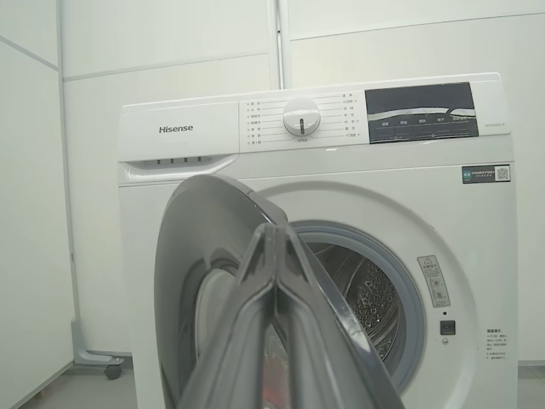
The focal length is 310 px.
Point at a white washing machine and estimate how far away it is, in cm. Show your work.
Location: (377, 158)
Opposite edges: (124, 254), (516, 245)
Size in pixels = sqrt((516 - 124)**2 + (254 - 245)**2) = 392 px
Physical size ~ 60.3 cm
Distance = focal length * physical size / size in pixels = 310 * 60.3 / 392 = 47.7 cm
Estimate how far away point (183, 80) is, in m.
1.095
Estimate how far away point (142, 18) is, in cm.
107.2
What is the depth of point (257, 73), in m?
1.062
